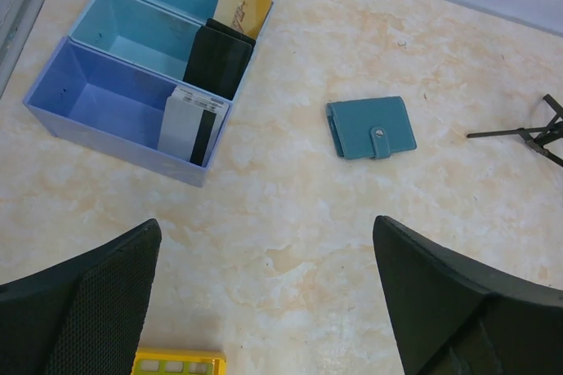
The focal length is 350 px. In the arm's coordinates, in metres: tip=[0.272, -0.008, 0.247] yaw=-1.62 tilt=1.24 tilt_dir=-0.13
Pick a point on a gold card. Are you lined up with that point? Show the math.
Gold card: pixel (243, 6)
Going straight down, the gripper lands at: (218, 276)
Offset right in the picture ≈ 0.006 m
Offset up in the picture ≈ 0.282 m
Picture right, in the arm's axes = (cos(yaw), sin(yaw)) = (cos(-1.62), sin(-1.62)) = (-0.049, -0.999)
Picture up, in the arm's axes = (-sin(yaw), cos(yaw)) = (0.999, -0.049)
Move = offset right × picture right + offset up × picture up = 0.006 × (-0.049, -0.999) + 0.282 × (0.999, -0.049) = (0.281, -0.020) m
New position = tip + move = (0.272, -0.008) + (0.281, -0.020) = (0.553, -0.028) m
Length of the move = √(0.281² + (-0.020)²) = 0.282 m
Lined up (within 0.02 m)? 0.282 ≥ 0.02, so no
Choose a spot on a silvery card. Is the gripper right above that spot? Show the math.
Silvery card: pixel (182, 128)
Going straight down, the gripper lands at: (218, 276)
Offset right in the picture ≈ -0.047 m
Offset up in the picture ≈ 0.133 m
Picture right, in the arm's axes = (cos(yaw), sin(yaw)) = (cos(-1.62), sin(-1.62)) = (-0.049, -0.999)
Picture up, in the arm's axes = (-sin(yaw), cos(yaw)) = (0.999, -0.049)
Move = offset right × picture right + offset up × picture up = -0.047 × (-0.049, -0.999) + 0.133 × (0.999, -0.049) = (0.135, 0.040) m
New position = tip + move = (0.272, -0.008) + (0.135, 0.040) = (0.407, 0.032) m
Length of the move = √(0.135² + 0.040²) = 0.141 m
Lined up (within 0.02 m)? 0.141 ≥ 0.02, so no
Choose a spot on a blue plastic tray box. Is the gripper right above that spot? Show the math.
Blue plastic tray box: pixel (100, 105)
Going straight down, the gripper lands at: (218, 276)
Offset right in the picture ≈ -0.137 m
Offset up in the picture ≈ 0.174 m
Picture right, in the arm's axes = (cos(yaw), sin(yaw)) = (cos(-1.62), sin(-1.62)) = (-0.049, -0.999)
Picture up, in the arm's axes = (-sin(yaw), cos(yaw)) = (0.999, -0.049)
Move = offset right × picture right + offset up × picture up = -0.137 × (-0.049, -0.999) + 0.174 × (0.999, -0.049) = (0.181, 0.128) m
New position = tip + move = (0.272, -0.008) + (0.181, 0.128) = (0.453, 0.120) m
Length of the move = √(0.181² + 0.128²) = 0.222 m
Lined up (within 0.02 m)? 0.222 ≥ 0.02, so no
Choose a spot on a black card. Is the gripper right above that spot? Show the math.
Black card: pixel (212, 55)
Going straight down, the gripper lands at: (218, 276)
Offset right in the picture ≈ -0.023 m
Offset up in the picture ≈ 0.211 m
Picture right, in the arm's axes = (cos(yaw), sin(yaw)) = (cos(-1.62), sin(-1.62)) = (-0.049, -0.999)
Picture up, in the arm's axes = (-sin(yaw), cos(yaw)) = (0.999, -0.049)
Move = offset right × picture right + offset up × picture up = -0.023 × (-0.049, -0.999) + 0.211 × (0.999, -0.049) = (0.212, 0.013) m
New position = tip + move = (0.272, -0.008) + (0.212, 0.013) = (0.484, 0.005) m
Length of the move = √(0.212² + 0.013²) = 0.212 m
Lined up (within 0.02 m)? 0.212 ≥ 0.02, so no
